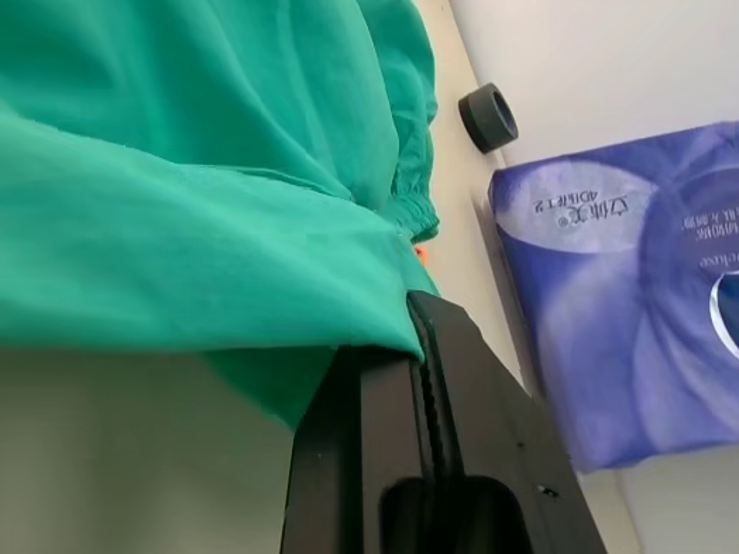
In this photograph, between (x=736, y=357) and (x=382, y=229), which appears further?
(x=736, y=357)

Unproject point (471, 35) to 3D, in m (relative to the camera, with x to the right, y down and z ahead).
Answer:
(0.131, -0.310, 0.706)

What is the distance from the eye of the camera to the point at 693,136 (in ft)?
1.514

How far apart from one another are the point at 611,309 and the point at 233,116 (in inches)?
14.73

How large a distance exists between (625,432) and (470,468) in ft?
1.274

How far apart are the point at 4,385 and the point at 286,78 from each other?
0.100 m

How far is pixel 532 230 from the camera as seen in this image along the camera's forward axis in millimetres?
452

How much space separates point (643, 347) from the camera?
41.7 cm

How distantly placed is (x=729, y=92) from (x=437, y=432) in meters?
0.640

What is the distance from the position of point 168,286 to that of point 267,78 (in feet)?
0.318

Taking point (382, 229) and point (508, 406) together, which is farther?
point (382, 229)

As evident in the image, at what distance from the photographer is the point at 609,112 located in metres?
0.616

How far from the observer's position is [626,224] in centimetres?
44.6

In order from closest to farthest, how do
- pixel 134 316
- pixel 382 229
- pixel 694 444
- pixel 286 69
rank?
1. pixel 134 316
2. pixel 382 229
3. pixel 286 69
4. pixel 694 444

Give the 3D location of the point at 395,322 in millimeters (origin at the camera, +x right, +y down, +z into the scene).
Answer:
(3, 6, 75)

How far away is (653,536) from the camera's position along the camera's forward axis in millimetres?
554

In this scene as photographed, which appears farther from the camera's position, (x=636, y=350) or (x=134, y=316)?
(x=636, y=350)

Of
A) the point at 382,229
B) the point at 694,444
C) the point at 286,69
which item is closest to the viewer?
the point at 382,229

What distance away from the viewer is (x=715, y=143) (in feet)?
1.502

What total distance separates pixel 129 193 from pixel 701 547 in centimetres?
63.5

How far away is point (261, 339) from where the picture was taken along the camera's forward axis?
68 mm

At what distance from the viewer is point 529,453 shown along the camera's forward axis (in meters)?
0.065

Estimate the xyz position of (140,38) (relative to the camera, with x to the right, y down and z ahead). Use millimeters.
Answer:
(-53, -55, 123)
